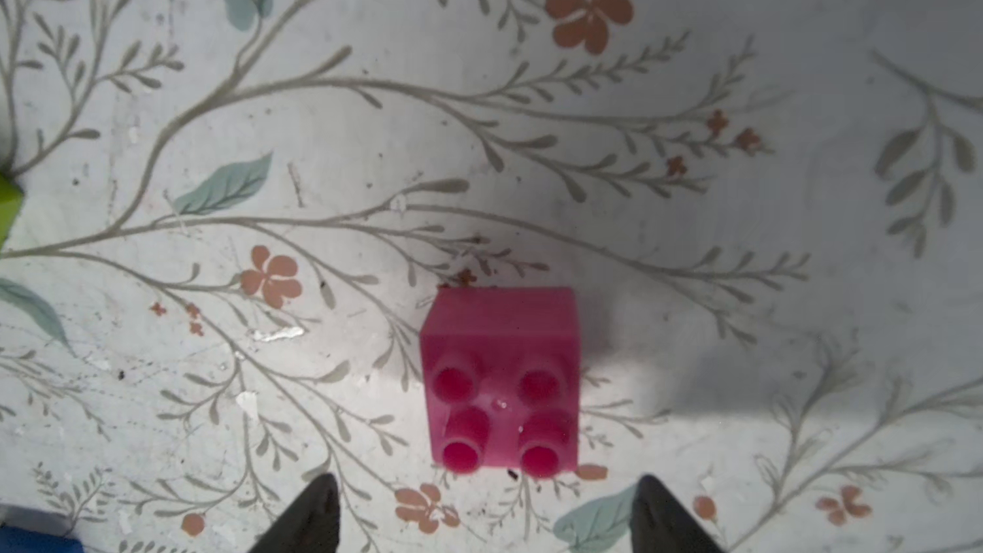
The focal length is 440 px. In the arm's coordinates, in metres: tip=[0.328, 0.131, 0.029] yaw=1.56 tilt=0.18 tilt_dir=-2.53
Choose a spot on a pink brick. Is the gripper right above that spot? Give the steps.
Pink brick: pixel (502, 353)
Spot straight below the gripper: (502, 427)
Error right in the picture ≈ 0.002 m
Error up in the picture ≈ 0.035 m
Picture right, in the arm's axes = (cos(yaw), sin(yaw)) = (cos(1.56), sin(1.56)) = (0.011, 1.000)
Picture up, in the arm's axes = (-sin(yaw), cos(yaw)) = (-1.000, 0.011)
Move = error right * picture right + error up * picture up = 0.002 * (0.011, 1.000) + 0.035 * (-1.000, 0.011) = (-0.035, 0.002) m
New position = tip + move = (0.328, 0.131) + (-0.035, 0.002) = (0.293, 0.133) m
Length of the move = sqrt((-0.035)^2 + 0.002^2) = 0.035 m
Lined up (within 0.02 m)? 0.035 >= 0.02, so no
